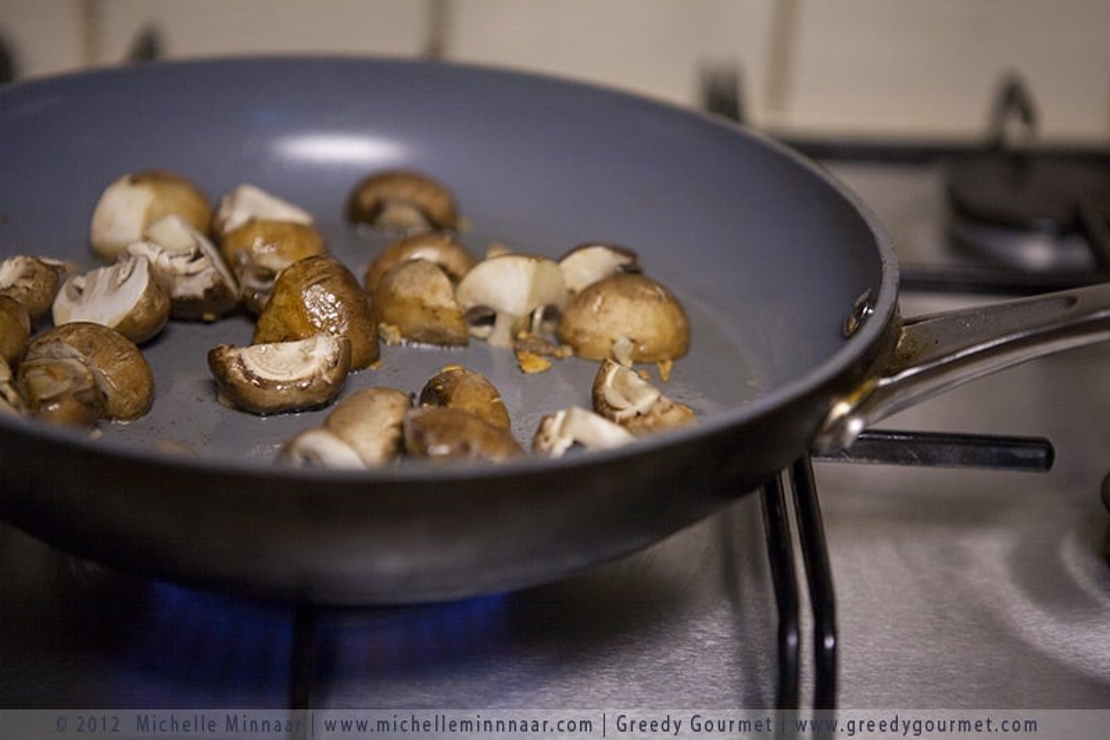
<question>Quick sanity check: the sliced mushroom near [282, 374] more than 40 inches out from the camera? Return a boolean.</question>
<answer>false</answer>
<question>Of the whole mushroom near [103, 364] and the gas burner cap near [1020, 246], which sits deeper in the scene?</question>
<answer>the gas burner cap</answer>
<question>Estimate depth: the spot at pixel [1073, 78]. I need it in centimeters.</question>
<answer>79.9 centimeters</answer>
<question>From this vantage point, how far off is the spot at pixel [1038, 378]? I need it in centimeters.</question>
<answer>64.3 centimeters</answer>
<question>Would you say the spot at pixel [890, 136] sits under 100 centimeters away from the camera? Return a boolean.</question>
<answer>true</answer>
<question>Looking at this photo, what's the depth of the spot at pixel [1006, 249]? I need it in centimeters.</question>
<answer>70.4 centimeters</answer>
